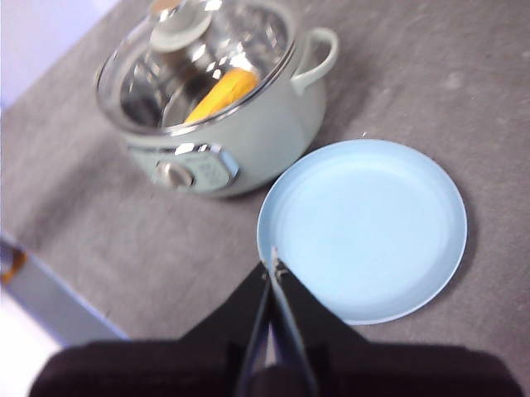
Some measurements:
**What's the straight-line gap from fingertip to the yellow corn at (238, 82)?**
35.4 centimeters

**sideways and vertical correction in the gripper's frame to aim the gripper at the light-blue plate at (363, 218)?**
9.5 centimeters right; 8.8 centimeters down

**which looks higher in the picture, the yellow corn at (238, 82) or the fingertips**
the yellow corn at (238, 82)

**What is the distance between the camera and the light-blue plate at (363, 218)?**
38.6 centimeters

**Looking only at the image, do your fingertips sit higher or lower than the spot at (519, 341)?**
higher

